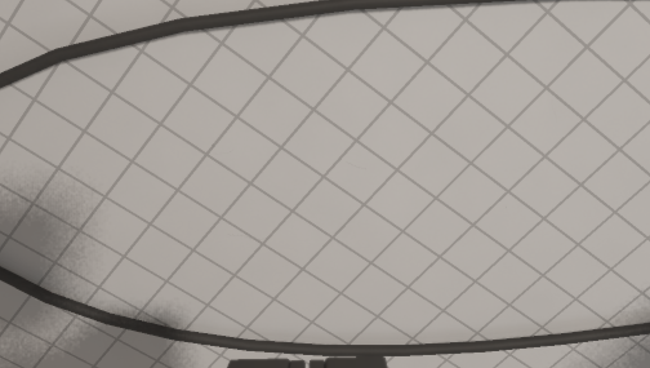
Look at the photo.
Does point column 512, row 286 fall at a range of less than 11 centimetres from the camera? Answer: nope
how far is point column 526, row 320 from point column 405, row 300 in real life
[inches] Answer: approx. 1.7 inches
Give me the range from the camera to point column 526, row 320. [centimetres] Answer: approx. 24.3 centimetres
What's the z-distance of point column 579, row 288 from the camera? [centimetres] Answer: approx. 23.5 centimetres
